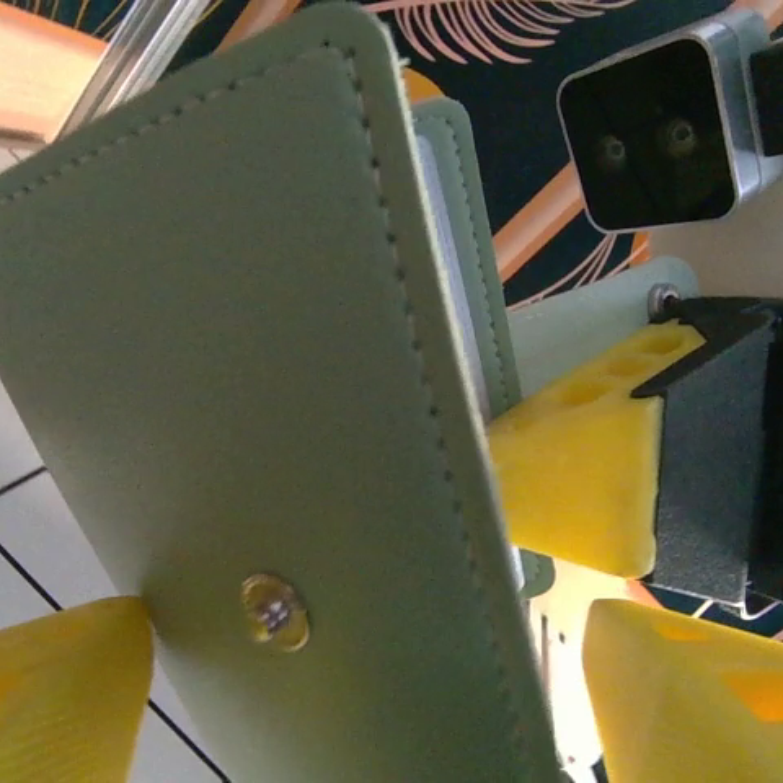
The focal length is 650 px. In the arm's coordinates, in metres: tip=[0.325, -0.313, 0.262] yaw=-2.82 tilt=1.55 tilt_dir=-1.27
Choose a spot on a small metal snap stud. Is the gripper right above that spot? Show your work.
Small metal snap stud: at (274, 609)
Where the gripper would land: below the image
Gap right in the image ~ -0.018 m
Gap up in the image ~ -0.011 m, after correcting for the viewing angle (in raw pixels, the point is above the landing spot)
Image right, in the arm's axes = (cos(yaw), sin(yaw)) = (cos(-2.82), sin(-2.82)) = (-0.949, -0.316)
Image up, in the arm's axes = (-sin(yaw), cos(yaw)) = (0.316, -0.949)
Move = gap right * image right + gap up * image up = -0.018 * (-0.949, -0.316) + (-0.011) * (0.316, -0.949) = (0.014, 0.016) m
Goal = tip + move = (0.325, -0.313) + (0.014, 0.016) = (0.339, -0.297) m
Distance to move = sqrt(0.014**2 + 0.016**2) = 0.021 m
Lined up (within 0.02 m)? 0.021 >= 0.02, so no
